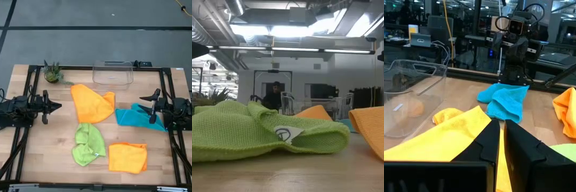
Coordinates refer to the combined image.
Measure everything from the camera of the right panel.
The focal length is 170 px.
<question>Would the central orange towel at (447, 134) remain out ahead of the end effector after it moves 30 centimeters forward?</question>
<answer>No.</answer>
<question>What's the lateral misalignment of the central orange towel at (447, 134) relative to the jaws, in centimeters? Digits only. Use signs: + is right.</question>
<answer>-9.2</answer>
